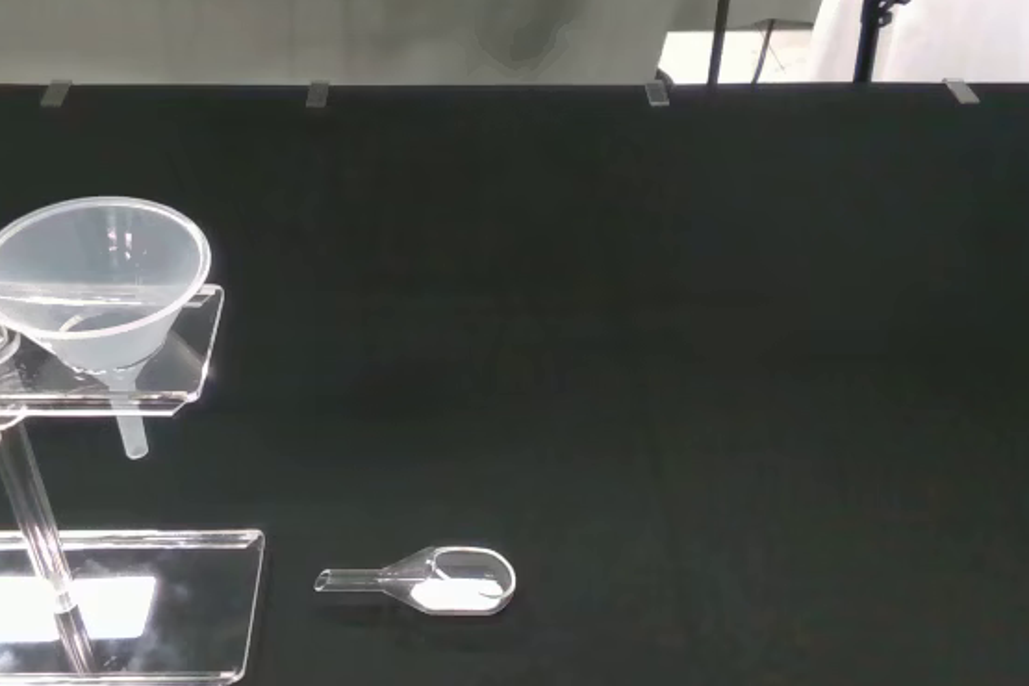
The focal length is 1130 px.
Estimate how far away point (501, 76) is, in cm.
111.5
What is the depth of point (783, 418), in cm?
71.9
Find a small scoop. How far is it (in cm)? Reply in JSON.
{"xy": [451, 581], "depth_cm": 60.5}
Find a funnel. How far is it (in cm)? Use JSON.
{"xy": [93, 275], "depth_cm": 49.0}
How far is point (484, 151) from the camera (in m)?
0.96
